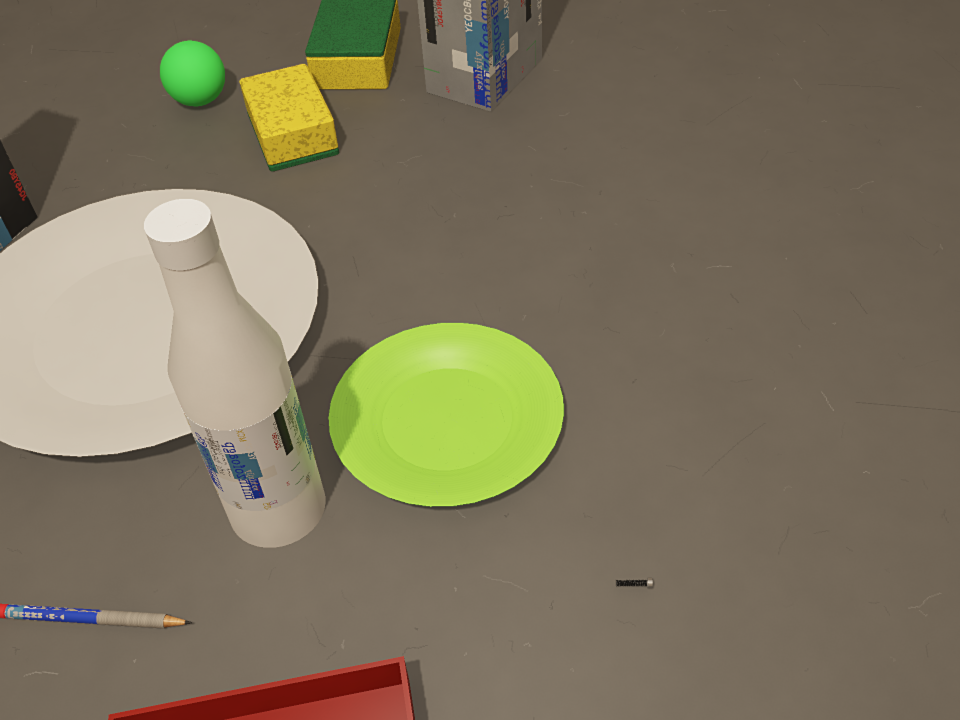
Operator: What's the camera depth reading for the pen at (x=89, y=616)? (Unit: inches) Just the number.
Robot: 22.6
Operator: please estimate depth for the plate at (x=446, y=414)
(Unit: inches) Just the number.
Robot: 26.2
Operator: Depth to the spot at pixel (x=245, y=701), please. (Unit: inches) Just the number.
Robot: 20.7
Operator: How far does the sponge at (x=289, y=117) lie from the point of view of this shot? (Unit: inches) Just the number.
Robot: 33.2
Operator: Checking: how far is the ball at (x=192, y=73) from my camera right now? (Unit: inches) Just the number.
Robot: 34.8
Operator: i need the depth for the spot at pixel (x=393, y=715)
(Unit: inches) Just the number.
Robot: 21.0
